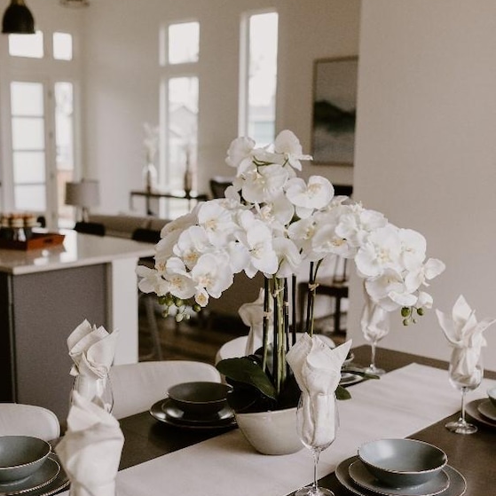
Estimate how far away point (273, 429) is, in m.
1.681
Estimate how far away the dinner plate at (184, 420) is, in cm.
190.0
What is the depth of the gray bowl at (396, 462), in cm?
161.2
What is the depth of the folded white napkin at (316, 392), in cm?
142.1
